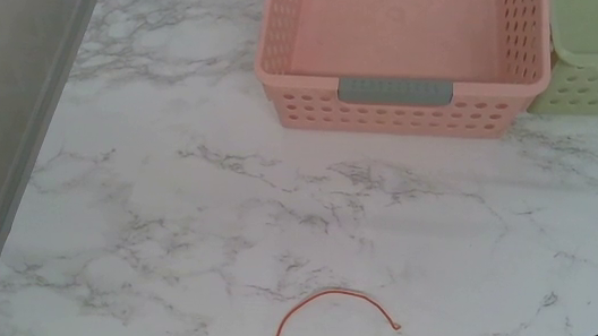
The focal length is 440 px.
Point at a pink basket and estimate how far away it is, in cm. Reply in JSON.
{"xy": [402, 102], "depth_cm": 31.7}
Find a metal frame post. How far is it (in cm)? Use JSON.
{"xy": [5, 153], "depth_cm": 45.8}
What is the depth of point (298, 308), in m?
0.348
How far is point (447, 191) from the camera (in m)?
0.368
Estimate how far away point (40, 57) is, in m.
0.493
